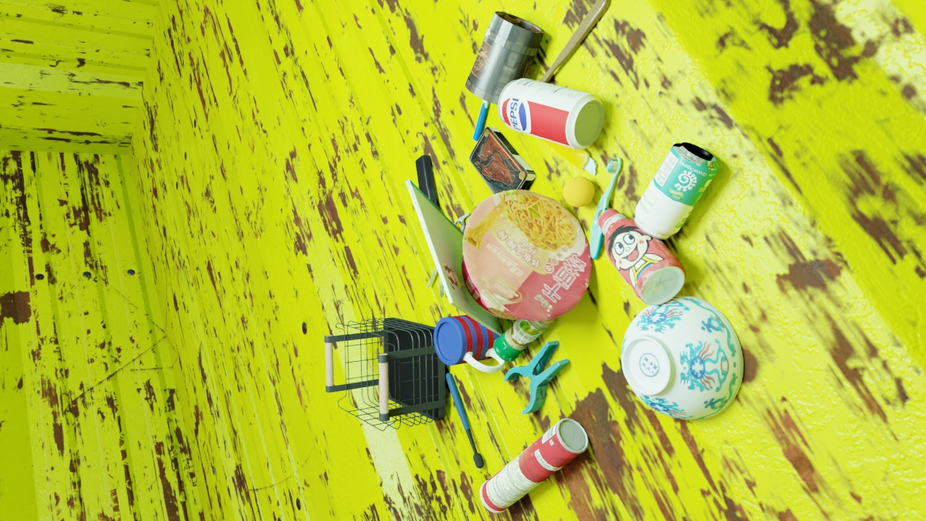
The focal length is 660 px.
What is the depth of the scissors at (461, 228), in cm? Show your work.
Opposite edges: (471, 214), (439, 290)
Actual span across the view ≈ 14.0 cm
Apparent span = sqrt((471 - 439)^2 + (290 - 214)^2) = 82 px
Depth = focal length * actual span / apparent span = 660 * 14.0 / 82 = 112.7 cm
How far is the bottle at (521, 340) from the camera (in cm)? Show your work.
Opposite edges: (507, 361), (550, 320)
Actual span across the view ≈ 8.6 cm
Apparent span = sqrt((550 - 507)^2 + (361 - 320)^2) = 59 px
Depth = focal length * actual span / apparent span = 660 * 8.6 / 59 = 96.2 cm
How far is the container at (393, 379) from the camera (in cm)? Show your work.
Opposite edges: (325, 372), (446, 372)
Actual span across the view ≈ 21.5 cm
Apparent span = 446 - 325 = 121 px
Depth = focal length * actual span / apparent span = 660 * 21.5 / 121 = 117.3 cm
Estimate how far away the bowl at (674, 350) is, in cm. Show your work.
Opposite edges: (620, 357), (743, 357)
Actual span across the view ≈ 13.8 cm
Apparent span = 743 - 620 = 123 px
Depth = focal length * actual span / apparent span = 660 * 13.8 / 123 = 74.0 cm
